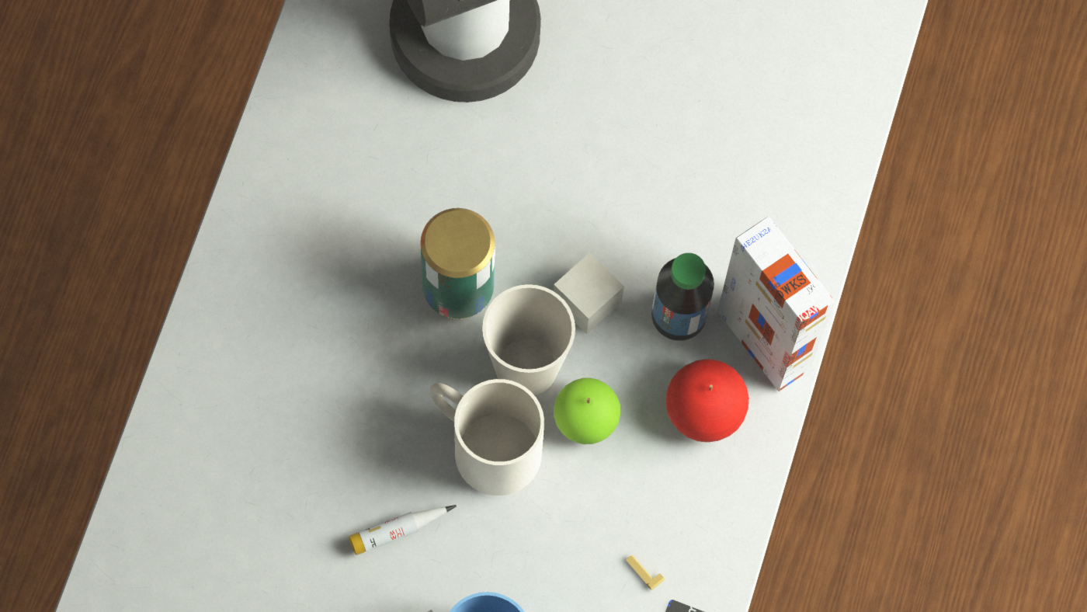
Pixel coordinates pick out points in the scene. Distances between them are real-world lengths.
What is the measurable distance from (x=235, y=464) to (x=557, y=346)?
12.22 inches

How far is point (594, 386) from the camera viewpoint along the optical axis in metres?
2.572

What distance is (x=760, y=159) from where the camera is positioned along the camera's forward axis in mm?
2702

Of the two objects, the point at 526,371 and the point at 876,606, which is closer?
the point at 526,371

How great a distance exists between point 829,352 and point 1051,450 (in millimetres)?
303

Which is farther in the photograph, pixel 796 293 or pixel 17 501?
pixel 17 501

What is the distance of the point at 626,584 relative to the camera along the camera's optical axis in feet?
8.421

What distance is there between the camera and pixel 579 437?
2.571m

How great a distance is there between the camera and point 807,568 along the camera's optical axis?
3541 mm

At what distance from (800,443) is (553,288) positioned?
103.9 cm

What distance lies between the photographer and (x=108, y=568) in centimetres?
256.0

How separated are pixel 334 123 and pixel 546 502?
418 millimetres

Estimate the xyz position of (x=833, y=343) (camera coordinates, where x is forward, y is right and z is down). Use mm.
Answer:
(3636, 367, 48)

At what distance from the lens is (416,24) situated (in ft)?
8.860

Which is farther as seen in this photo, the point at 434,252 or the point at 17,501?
the point at 17,501

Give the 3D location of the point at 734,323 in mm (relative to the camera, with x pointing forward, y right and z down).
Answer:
(2625, 174, 16)

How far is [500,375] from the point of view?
2579mm
